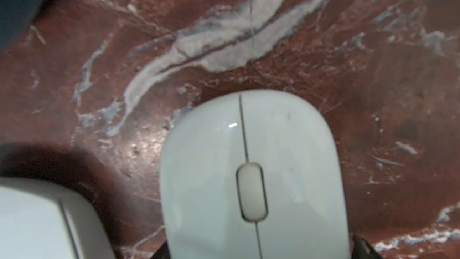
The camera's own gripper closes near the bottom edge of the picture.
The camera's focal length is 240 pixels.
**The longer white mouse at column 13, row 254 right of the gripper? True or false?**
false

